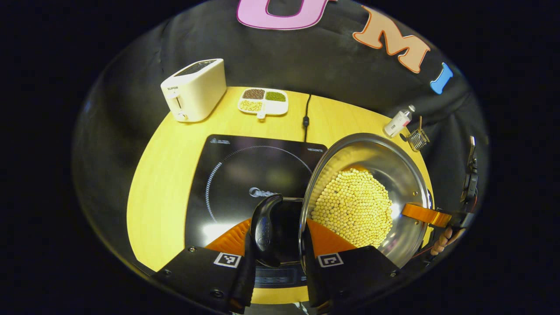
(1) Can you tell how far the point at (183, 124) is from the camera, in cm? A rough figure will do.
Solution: approx. 33 centimetres
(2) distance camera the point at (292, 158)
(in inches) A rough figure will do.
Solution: approx. 10 inches
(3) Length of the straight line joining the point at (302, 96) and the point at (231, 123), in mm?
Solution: approx. 289 millimetres
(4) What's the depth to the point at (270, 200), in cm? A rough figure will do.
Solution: approx. 12 centimetres
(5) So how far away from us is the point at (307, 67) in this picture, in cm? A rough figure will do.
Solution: approx. 36 centimetres
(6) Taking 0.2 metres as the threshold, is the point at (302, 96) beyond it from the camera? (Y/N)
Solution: Y
